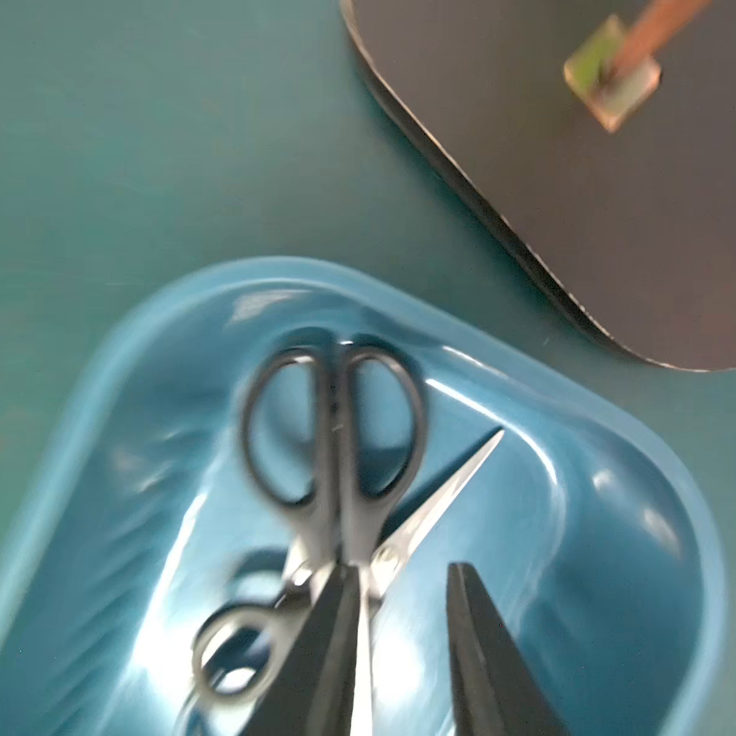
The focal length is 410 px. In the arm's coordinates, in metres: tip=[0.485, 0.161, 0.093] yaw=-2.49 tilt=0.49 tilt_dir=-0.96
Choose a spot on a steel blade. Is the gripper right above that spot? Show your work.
Steel blade: pixel (441, 497)
Spot straight below the gripper: (385, 518)
Offset right in the picture ≈ 0.022 m
Offset up in the picture ≈ 0.004 m
Picture right, in the arm's axes = (cos(yaw), sin(yaw)) = (cos(-2.49), sin(-2.49)) = (-0.795, -0.606)
Picture up, in the arm's axes = (-sin(yaw), cos(yaw)) = (0.606, -0.795)
Move = offset right × picture right + offset up × picture up = 0.022 × (-0.795, -0.606) + 0.004 × (0.606, -0.795) = (-0.015, -0.017) m
Target = tip + move = (0.485, 0.161) + (-0.015, -0.017) = (0.470, 0.144) m
Distance to move = √((-0.015)² + (-0.017)²) = 0.023 m
Lined up (within 0.02 m)? 0.023 ≥ 0.02, so no
